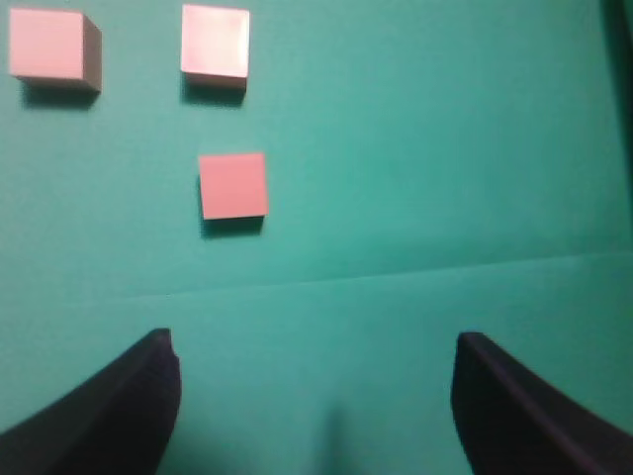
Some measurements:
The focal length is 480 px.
Between point (23,152) and point (528,423), the one more in the foreground is point (528,423).
In this image, the depth of point (477,270) is roughly 0.272 m.
Point (206,107) has a depth from the camera of 0.243 m.
